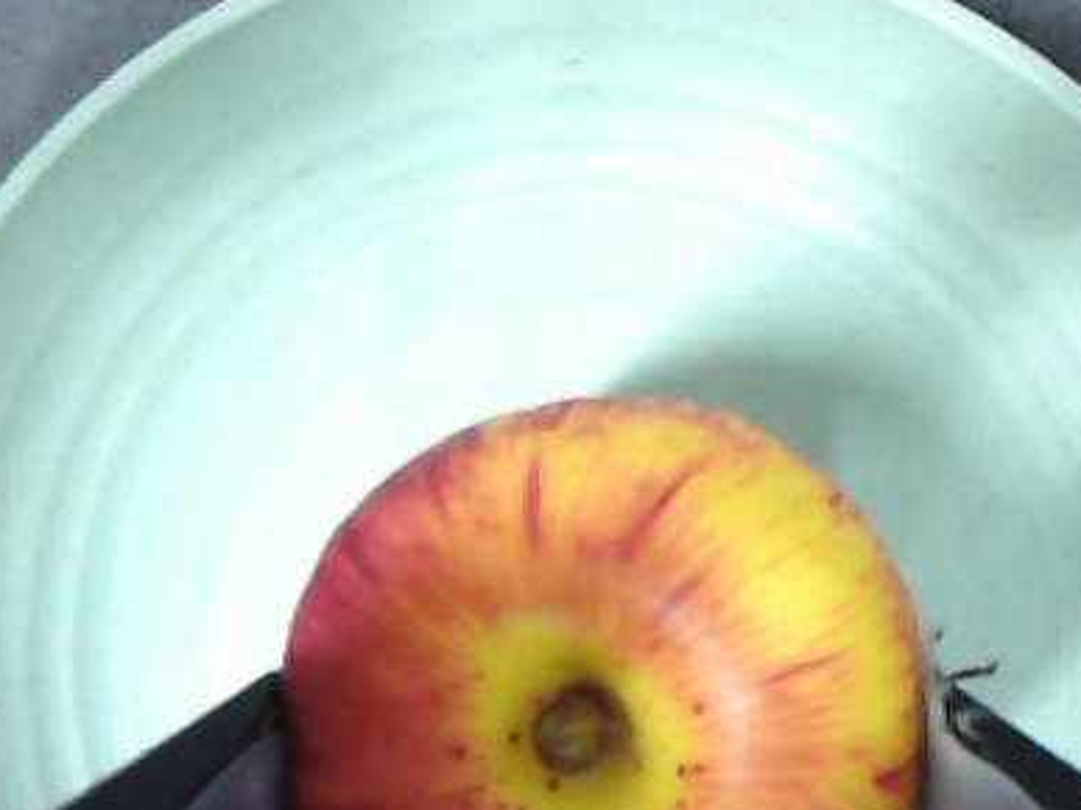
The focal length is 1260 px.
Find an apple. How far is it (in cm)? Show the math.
Position in the image: (601, 666)
Edge pixels: (291, 745), (919, 716)
Span in pixels = √((919 − 291)² + (745 − 716)²) = 629 px
Real span ≈ 6.0 cm
Distance from the camera = focal length × real span ÷ span in pixels = 1260 × 6.0 ÷ 629 = 12.0 cm
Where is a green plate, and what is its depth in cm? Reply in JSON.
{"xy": [470, 168], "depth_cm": 18.3}
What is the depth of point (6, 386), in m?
0.18
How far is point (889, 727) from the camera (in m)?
0.12
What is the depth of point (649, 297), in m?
0.18
